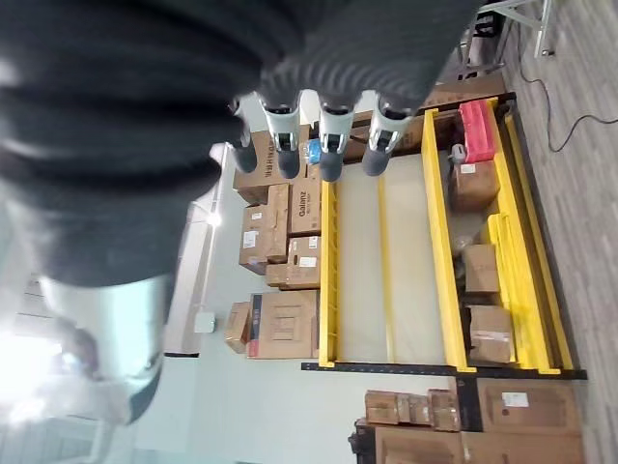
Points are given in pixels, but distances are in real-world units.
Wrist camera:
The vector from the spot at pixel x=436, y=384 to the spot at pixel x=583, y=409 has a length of 0.69 metres.
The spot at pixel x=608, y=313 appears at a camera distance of 1.24 metres.
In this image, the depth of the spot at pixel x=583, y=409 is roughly 1.41 metres.
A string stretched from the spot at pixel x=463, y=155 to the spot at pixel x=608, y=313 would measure 1.08 metres.
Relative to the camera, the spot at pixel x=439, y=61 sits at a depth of 0.09 metres.
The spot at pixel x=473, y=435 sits 1.51 metres from the camera.
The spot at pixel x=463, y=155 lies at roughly 1.87 metres from the camera.
